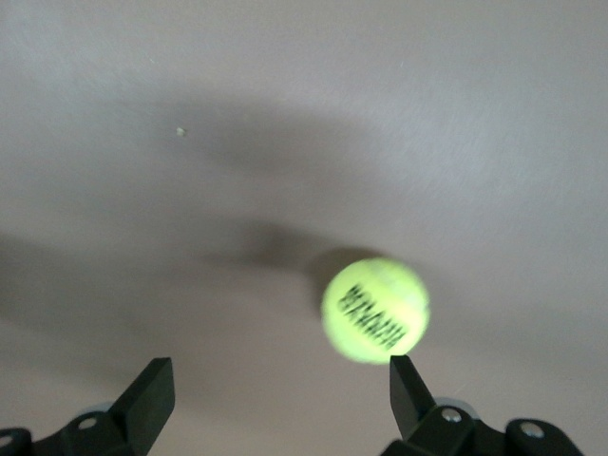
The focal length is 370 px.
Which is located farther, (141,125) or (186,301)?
(186,301)

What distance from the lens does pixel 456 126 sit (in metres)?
0.246

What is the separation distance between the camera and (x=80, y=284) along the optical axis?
304 millimetres

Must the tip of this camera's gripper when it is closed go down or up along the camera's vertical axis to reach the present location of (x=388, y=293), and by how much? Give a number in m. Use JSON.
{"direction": "up", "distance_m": 0.021}

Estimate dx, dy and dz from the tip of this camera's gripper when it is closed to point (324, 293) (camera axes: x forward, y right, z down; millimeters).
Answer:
(120, 25, -11)

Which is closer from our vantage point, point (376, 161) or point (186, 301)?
point (376, 161)

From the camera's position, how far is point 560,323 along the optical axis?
10.63 inches

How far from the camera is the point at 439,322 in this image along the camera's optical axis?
28.0 cm

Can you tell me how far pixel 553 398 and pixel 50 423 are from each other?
439 millimetres

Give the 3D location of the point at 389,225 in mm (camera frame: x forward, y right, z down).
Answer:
(266, 60, -3)

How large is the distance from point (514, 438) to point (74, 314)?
1.093ft

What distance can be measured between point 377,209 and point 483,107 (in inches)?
3.77

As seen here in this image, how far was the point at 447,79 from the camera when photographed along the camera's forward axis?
9.41 inches

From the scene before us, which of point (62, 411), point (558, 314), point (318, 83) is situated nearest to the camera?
point (318, 83)

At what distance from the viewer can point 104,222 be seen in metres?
0.288

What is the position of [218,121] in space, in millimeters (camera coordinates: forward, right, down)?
(261, -63, -77)

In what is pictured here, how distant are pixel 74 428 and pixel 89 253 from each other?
8.95 inches

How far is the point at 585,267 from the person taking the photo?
25.8cm

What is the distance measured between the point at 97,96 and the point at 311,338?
243 millimetres

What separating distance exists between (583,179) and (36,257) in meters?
0.418

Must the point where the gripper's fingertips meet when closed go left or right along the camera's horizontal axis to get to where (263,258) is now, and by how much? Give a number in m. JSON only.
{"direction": "left", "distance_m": 0.022}

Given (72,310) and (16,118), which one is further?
(72,310)

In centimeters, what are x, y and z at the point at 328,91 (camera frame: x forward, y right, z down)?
(24.9, 1.5, -9.3)

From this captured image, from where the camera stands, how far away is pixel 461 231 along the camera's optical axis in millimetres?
262

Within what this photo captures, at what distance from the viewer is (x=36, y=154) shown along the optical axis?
280 millimetres

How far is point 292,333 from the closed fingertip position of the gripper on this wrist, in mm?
133

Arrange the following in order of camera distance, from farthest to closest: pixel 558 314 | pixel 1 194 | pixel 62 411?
pixel 62 411, pixel 1 194, pixel 558 314
